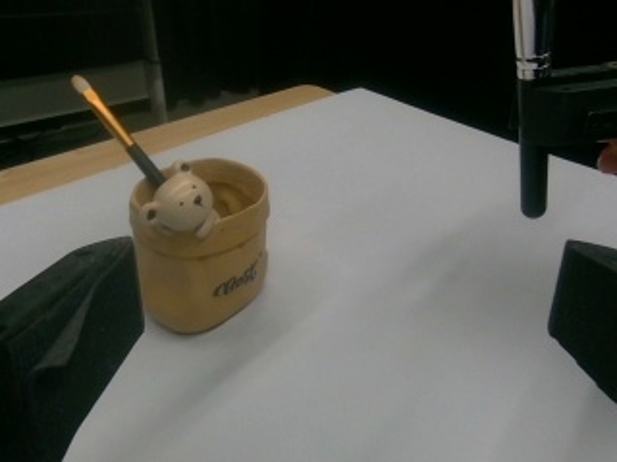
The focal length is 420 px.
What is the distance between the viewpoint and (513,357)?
0.26 metres

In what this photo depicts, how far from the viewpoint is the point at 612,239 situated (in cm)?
36.4

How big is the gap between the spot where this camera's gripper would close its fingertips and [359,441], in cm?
13.6

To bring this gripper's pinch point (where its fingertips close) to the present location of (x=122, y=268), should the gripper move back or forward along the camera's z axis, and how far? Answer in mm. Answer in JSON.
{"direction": "back", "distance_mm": 36}

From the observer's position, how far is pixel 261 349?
0.807 ft

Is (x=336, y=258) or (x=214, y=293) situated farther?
(x=336, y=258)

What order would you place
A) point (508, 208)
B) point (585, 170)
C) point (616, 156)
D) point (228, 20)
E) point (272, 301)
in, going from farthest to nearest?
point (228, 20), point (585, 170), point (508, 208), point (272, 301), point (616, 156)

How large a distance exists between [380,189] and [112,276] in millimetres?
349

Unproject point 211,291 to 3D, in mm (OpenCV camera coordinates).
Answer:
(-54, 34, 232)

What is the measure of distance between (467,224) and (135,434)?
29.9cm

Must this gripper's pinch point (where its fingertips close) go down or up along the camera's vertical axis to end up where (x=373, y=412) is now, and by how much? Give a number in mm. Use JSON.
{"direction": "down", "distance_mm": 88}

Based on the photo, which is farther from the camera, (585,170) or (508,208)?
(585,170)

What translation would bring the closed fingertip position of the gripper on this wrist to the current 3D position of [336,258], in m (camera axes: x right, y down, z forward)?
(0.013, 0.014, 0.204)

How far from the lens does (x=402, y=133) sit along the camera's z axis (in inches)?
20.22

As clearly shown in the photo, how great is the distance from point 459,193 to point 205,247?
0.28 metres

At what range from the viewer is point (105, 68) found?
1591mm

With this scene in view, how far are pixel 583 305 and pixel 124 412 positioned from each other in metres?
0.21

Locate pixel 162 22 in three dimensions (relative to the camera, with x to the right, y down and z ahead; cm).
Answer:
(-57.0, -81.8, 162.2)

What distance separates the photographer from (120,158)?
44.7cm

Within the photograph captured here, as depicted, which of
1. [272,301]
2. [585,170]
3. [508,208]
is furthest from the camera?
[585,170]

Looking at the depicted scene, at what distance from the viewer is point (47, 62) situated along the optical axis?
146.6cm

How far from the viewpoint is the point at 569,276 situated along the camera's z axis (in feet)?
0.28

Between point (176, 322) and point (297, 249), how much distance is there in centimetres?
11.5

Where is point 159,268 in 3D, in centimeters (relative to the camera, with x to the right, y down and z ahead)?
(-8.1, 2.0, 22.4)

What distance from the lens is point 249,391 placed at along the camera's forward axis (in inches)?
8.80

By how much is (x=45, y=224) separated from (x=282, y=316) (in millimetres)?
206

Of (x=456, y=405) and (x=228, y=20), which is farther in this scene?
(x=228, y=20)
